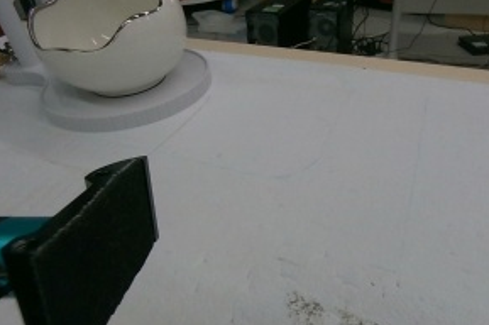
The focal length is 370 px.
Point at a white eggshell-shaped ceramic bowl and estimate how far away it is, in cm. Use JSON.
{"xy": [95, 11], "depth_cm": 37.1}
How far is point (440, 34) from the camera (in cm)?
224.2
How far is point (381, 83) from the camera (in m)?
0.377
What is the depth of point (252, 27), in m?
1.658
